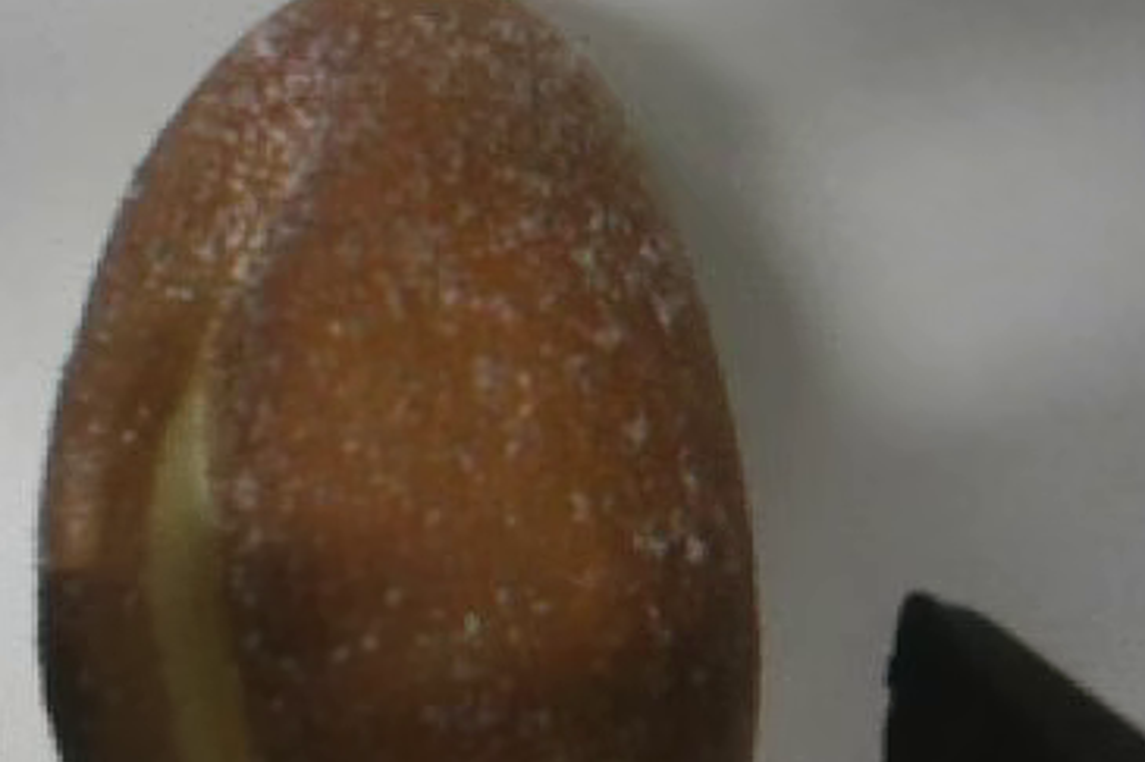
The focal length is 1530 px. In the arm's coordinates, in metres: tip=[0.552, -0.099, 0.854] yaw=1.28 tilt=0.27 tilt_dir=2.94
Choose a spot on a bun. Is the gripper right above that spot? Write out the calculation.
Bun: pixel (412, 553)
Going straight down, the gripper lands at: (431, 720)
Offset right in the picture ≈ -0.001 m
Offset up in the picture ≈ 0.014 m
Picture right, in the arm's axes = (cos(yaw), sin(yaw)) = (cos(1.28), sin(1.28)) = (0.287, 0.958)
Picture up, in the arm's axes = (-sin(yaw), cos(yaw)) = (-0.958, 0.287)
Move = offset right · picture right + offset up · picture up = -0.001 · (0.287, 0.958) + 0.014 · (-0.958, 0.287) = (-0.014, 0.003) m
Goal = tip + move = (0.552, -0.099) + (-0.014, 0.003) = (0.538, -0.096) m
Distance to move = √((-0.014)² + 0.003²) = 0.014 m
Lined up (within 0.02 m)? 0.014 < 0.02, so yes
